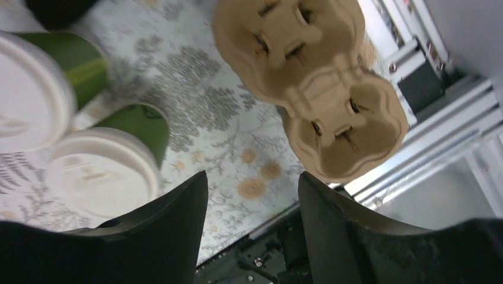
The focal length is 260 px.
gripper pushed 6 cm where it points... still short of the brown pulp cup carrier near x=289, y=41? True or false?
true
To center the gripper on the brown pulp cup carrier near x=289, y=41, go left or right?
right
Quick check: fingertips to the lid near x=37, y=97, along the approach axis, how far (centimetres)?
5.4 cm
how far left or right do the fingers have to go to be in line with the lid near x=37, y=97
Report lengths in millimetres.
147 mm to the left
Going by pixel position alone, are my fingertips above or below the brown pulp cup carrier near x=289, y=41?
below
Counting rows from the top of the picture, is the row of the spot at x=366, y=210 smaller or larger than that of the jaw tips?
larger
